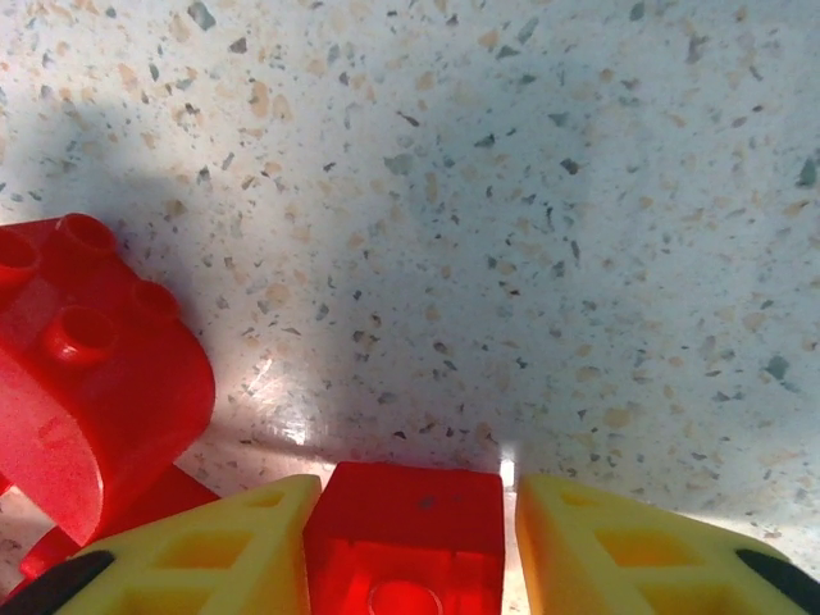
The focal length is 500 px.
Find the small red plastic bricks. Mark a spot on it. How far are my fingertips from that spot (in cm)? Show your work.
Where the fingertips would meet: pixel (419, 499), depth: about 9.3 cm
Small red plastic bricks: pixel (90, 346), depth: about 7.5 cm
Forward = object depth - fingertip depth = 7.5 - 9.3 = -1.8 cm
Right of the fingertips: about -5.0 cm
Down from the fingertips: about -3.0 cm
Distance = sqrt(forward^2 + right^2 + down^2) = sqrt((-1.8)^2 + (-5.0)^2 + (-3.0)^2) = 6.1 cm
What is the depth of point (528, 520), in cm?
8.5
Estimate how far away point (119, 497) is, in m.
0.078
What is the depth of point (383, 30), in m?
0.078
